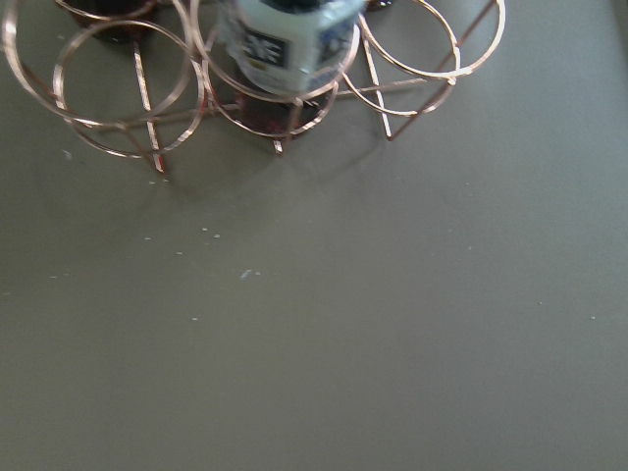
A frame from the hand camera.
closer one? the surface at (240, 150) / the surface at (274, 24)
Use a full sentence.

Of the surface at (240, 150) and the surface at (274, 24), the one in front from the camera's view is the surface at (274, 24).

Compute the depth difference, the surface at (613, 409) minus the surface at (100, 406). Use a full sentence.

The additional distance from the camera to the surface at (613, 409), beyond the surface at (100, 406), is 0.062 meters.

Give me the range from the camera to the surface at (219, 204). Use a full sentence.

The surface at (219, 204) is at a depth of 0.343 meters.

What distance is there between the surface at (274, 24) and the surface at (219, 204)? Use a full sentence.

The segment joining the surface at (274, 24) and the surface at (219, 204) has a length of 0.178 meters.

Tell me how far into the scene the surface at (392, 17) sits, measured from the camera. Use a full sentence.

From where the picture was taken, the surface at (392, 17) is about 0.381 meters away.

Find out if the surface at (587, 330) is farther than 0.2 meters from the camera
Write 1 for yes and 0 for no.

1

